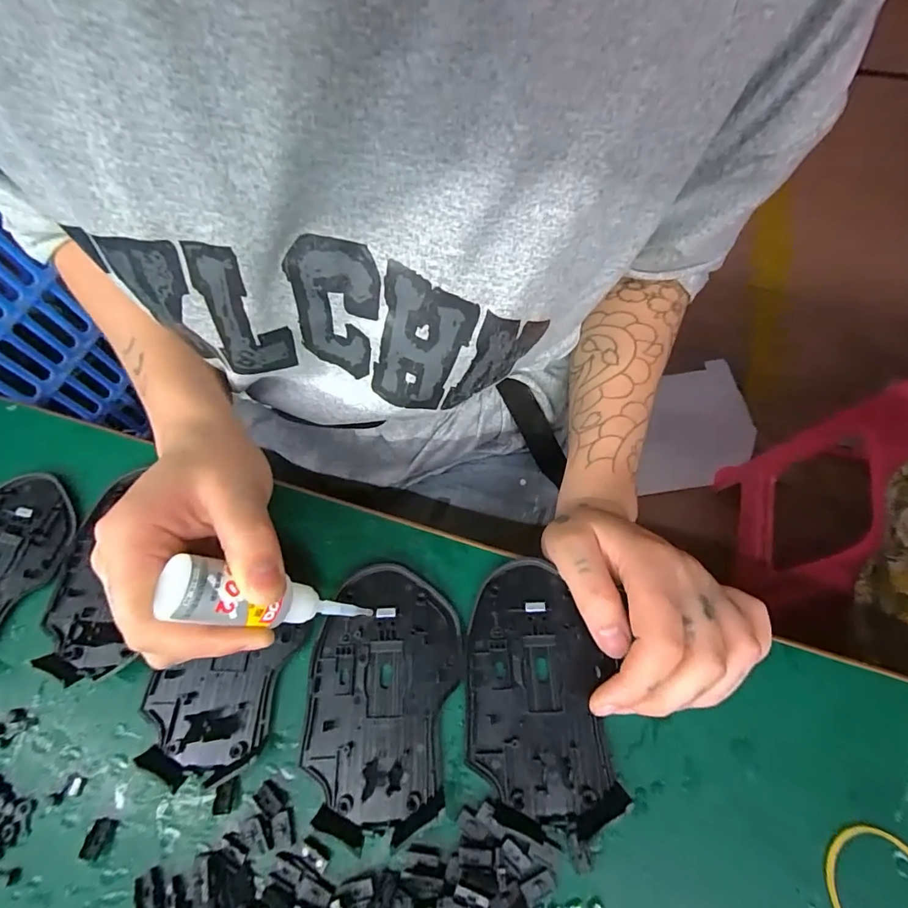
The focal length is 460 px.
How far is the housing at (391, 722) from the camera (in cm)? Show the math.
Endpoints: (399, 565), (356, 848)
Actual size ~ 13.9 cm
Apparent size = sqrt((399 - 356)**2 + (848 - 565)**2) = 286 px
Distance from the camera = focal length * actual size / apparent size = 460 * 13.9 / 286 = 22.4 cm
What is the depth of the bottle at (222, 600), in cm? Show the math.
Endpoints: (154, 591), (374, 613)
Actual size ~ 9.7 cm
Apparent size = sqrt((374 - 154)**2 + (613 - 591)**2) = 221 px
Distance from the camera = focal length * actual size / apparent size = 460 * 9.7 / 221 = 20.2 cm
